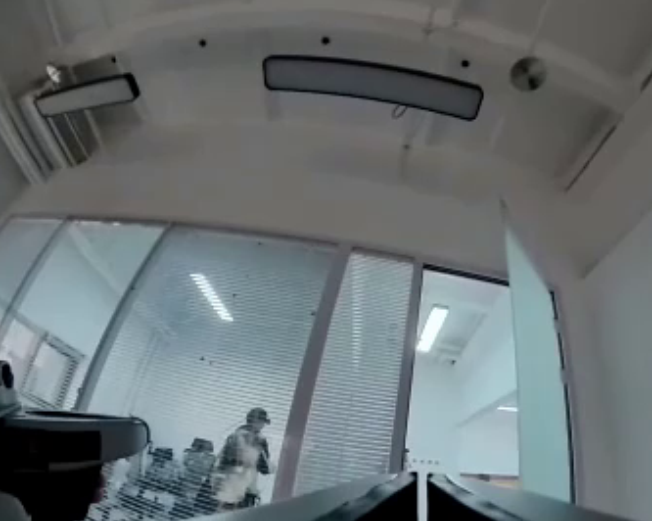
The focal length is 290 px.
Q: Depth estimate for the spot at pixel (459, 234), please.
A: 178 cm
Q: What's the distance from my viewpoint to the spot at pixel (525, 91)?
A: 121 cm
Q: Judging from the image, how far is the spot at pixel (326, 416) from the spot at pixel (466, 163)?
A: 222 cm
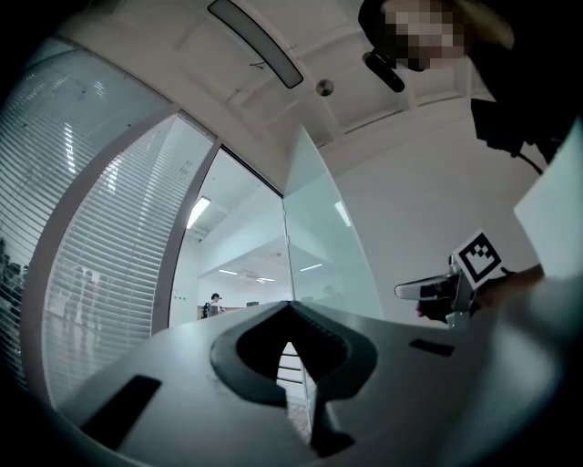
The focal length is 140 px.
Q: Depth estimate for the spot at pixel (397, 146), please.
A: 125 cm
Q: What's the distance from my viewpoint to the spot at pixel (208, 253)?
A: 302 cm
Q: Judging from the image, how far is the spot at pixel (375, 145) from the spot at pixel (208, 253)?
A: 392 cm
